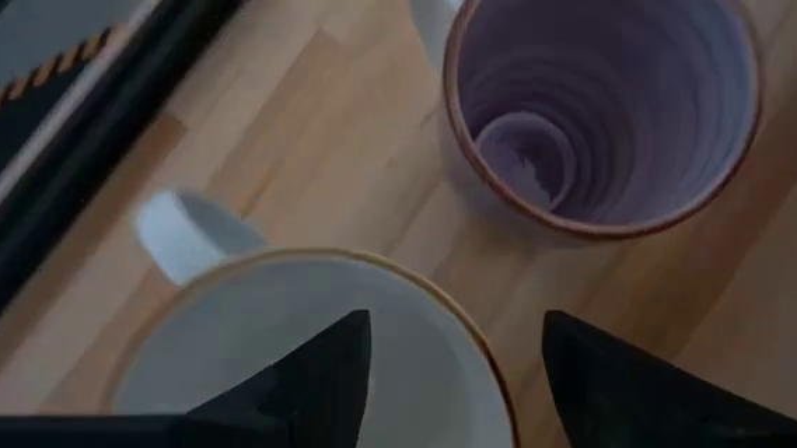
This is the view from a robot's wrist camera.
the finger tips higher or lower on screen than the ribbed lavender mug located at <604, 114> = lower
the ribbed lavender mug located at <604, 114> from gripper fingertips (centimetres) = 11.7
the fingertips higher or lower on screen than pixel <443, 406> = higher
